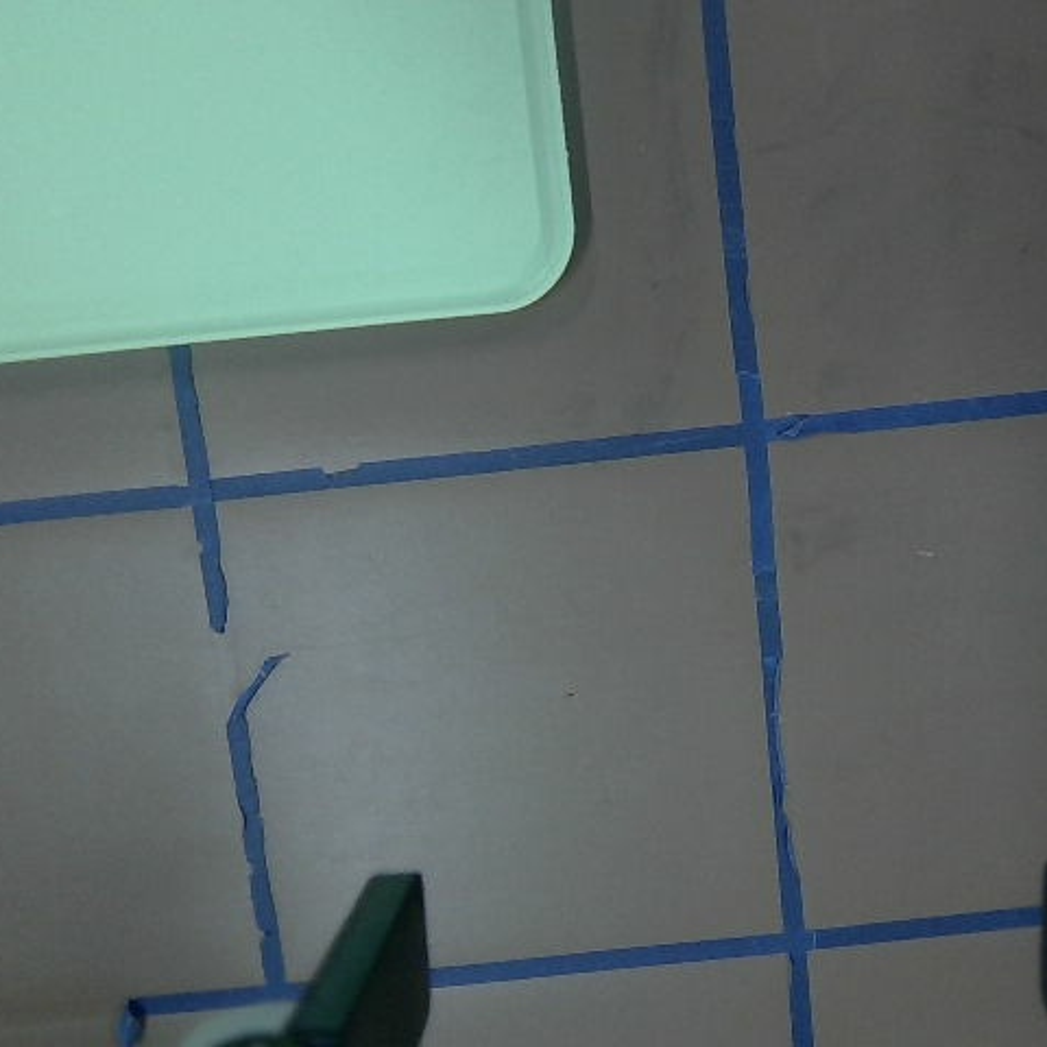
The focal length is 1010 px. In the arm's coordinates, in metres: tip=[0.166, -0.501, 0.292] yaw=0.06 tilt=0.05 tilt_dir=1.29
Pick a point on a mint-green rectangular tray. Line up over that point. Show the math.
Mint-green rectangular tray: at (236, 177)
Where the gripper would land: (674, 617)
Gap right in the image ≈ -0.180 m
Gap up in the image ≈ 0.192 m
Image right, in the arm's axes = (cos(yaw), sin(yaw)) = (cos(0.06), sin(0.06)) = (0.998, 0.060)
Image up, in the arm's axes = (-sin(yaw), cos(yaw)) = (-0.060, 0.998)
Move = gap right × image right + gap up × image up = -0.180 × (0.998, 0.060) + 0.192 × (-0.060, 0.998) = (-0.191, 0.181) m
Target = tip + move = (0.166, -0.501) + (-0.191, 0.181) = (-0.025, -0.320) m
Distance to move = √((-0.191)² + 0.181²) = 0.263 m
Lined up before moving (within 0.02 m)? 0.263 ≥ 0.02, so no
